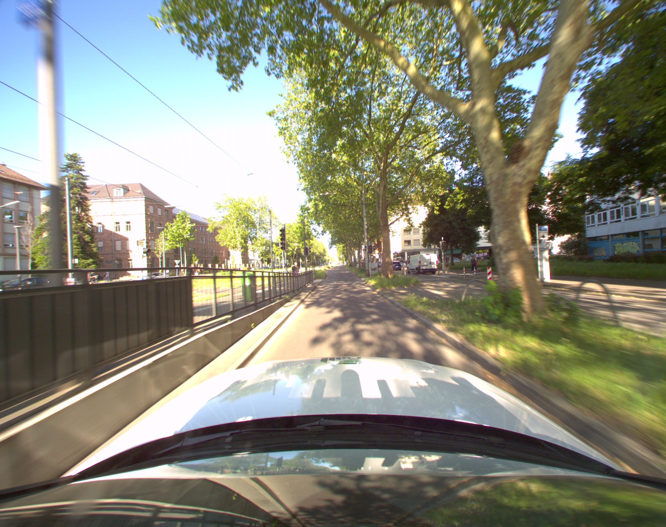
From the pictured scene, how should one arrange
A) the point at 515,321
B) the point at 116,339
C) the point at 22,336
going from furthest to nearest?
the point at 515,321 → the point at 116,339 → the point at 22,336

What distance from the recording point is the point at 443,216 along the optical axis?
1345 inches

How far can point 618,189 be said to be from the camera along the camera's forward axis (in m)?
13.3

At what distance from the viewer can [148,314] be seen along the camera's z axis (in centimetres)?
279

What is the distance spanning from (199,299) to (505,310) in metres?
5.05

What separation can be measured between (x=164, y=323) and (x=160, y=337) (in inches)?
6.6

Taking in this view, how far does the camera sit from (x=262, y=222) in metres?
79.8

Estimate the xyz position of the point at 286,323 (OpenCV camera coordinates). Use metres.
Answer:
(-1.36, 1.60, 6.59)

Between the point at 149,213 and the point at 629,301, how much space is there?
66.9 meters

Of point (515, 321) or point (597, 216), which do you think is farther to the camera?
point (597, 216)

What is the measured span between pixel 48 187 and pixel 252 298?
444cm

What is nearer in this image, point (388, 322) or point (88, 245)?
point (388, 322)

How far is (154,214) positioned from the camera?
2110 inches

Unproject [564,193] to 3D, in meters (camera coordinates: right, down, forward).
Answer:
(13.16, -3.92, 14.44)

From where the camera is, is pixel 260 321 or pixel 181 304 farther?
pixel 260 321

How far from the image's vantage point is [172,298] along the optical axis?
10.5ft

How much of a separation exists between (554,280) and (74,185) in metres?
18.8

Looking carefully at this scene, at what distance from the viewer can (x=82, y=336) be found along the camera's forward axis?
2.06 m

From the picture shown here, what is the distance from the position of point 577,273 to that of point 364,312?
601 inches

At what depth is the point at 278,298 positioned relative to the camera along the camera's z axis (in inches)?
353

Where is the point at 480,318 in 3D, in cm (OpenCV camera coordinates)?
(277, 108, 482)

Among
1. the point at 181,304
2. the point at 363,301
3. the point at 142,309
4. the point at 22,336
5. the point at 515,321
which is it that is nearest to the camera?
the point at 22,336

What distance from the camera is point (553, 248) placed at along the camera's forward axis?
57.6 meters
